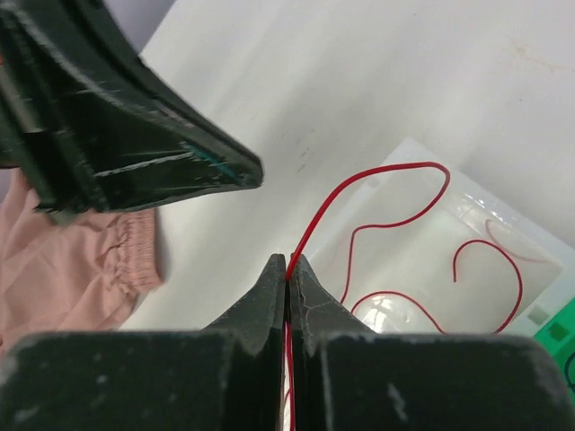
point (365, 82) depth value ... 35.5 centimetres
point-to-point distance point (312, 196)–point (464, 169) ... 12.7 centimetres
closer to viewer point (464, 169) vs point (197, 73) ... point (464, 169)
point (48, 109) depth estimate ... 16.6 centimetres
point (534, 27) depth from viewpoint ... 29.6 centimetres
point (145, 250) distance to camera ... 40.0 centimetres
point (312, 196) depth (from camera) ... 34.9 centimetres
